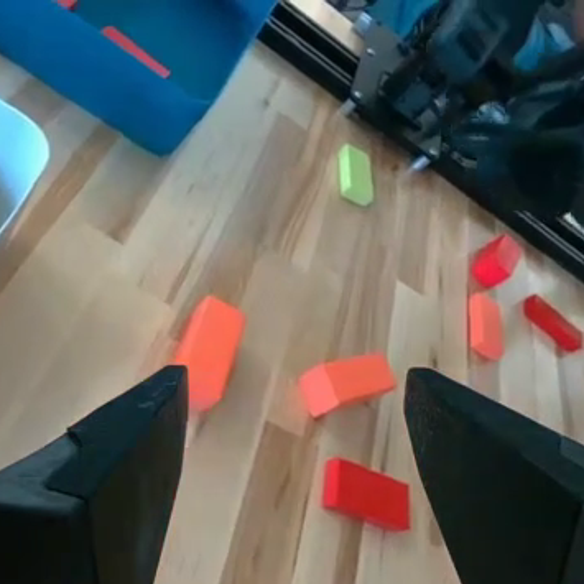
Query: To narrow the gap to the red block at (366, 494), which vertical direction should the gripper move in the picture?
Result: down
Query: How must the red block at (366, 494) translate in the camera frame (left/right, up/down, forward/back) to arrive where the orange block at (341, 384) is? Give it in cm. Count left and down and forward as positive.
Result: [1.4, -6.9, 1.3]
